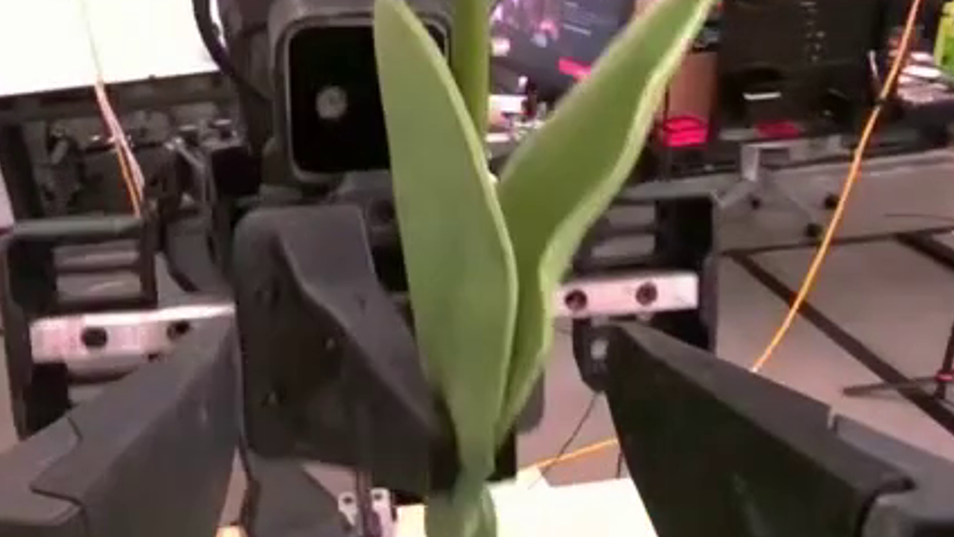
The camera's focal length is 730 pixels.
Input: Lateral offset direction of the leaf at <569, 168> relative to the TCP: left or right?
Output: Right.
